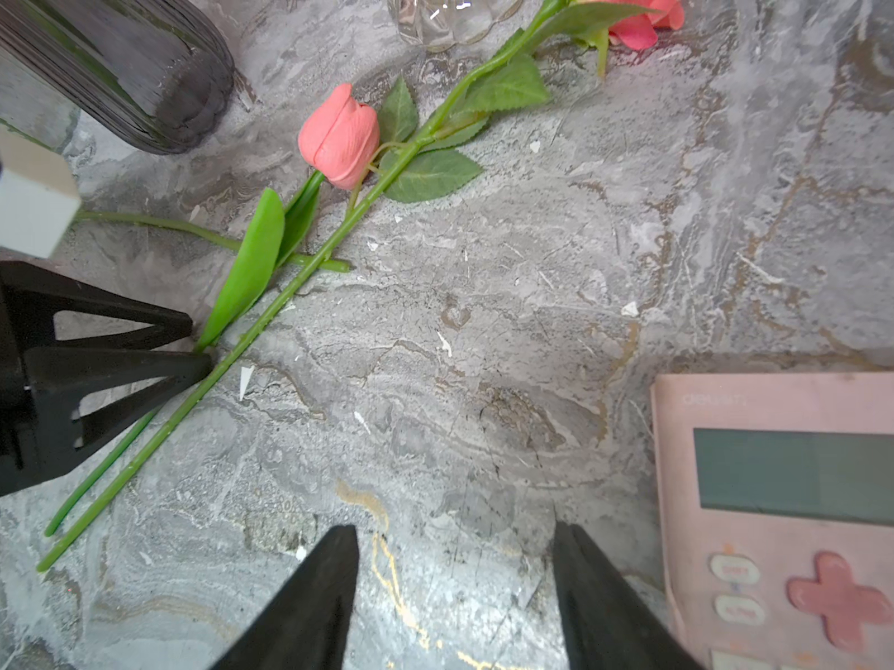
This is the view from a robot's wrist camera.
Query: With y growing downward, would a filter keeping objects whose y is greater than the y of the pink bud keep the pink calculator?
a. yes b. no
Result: a.
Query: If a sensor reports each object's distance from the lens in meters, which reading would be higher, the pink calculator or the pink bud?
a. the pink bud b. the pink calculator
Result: a.
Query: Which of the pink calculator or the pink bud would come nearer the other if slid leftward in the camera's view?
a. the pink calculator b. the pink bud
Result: a.
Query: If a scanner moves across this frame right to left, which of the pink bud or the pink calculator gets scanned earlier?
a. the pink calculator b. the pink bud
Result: a.
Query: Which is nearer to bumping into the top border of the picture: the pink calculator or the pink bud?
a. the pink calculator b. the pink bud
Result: b.
